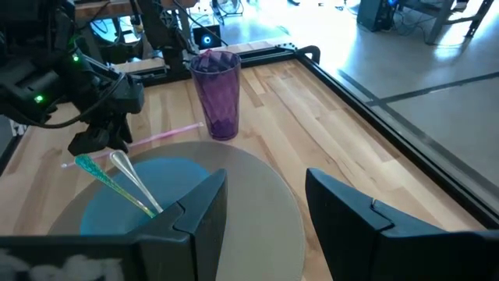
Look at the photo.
Prompt: how long is the thing, the purple ribbed cup
Report lengths in mm.
Response: 163 mm

Prompt: What does the purple ribbed cup measure across, in mm?
Response: 72 mm

Prompt: Depth-wise, the thin pink stick at (188,128) or the purple ribbed cup: which comes first?
Response: the purple ribbed cup

